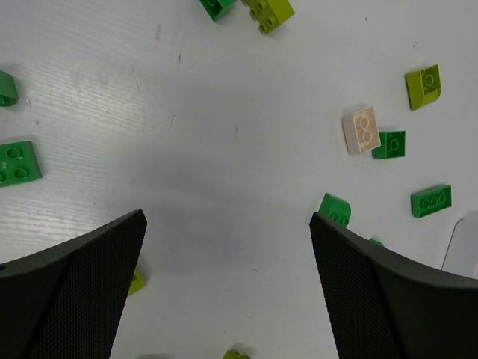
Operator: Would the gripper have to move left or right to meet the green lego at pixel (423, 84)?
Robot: Right
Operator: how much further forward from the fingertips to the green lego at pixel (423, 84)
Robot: 23.6 centimetres
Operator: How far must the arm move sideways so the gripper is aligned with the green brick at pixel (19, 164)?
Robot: Left: 16.5 centimetres
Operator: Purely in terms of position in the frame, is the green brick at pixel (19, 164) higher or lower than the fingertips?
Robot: Higher
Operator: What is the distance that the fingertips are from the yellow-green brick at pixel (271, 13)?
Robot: 21.1 centimetres
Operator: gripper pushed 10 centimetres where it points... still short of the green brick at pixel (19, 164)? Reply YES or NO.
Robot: NO
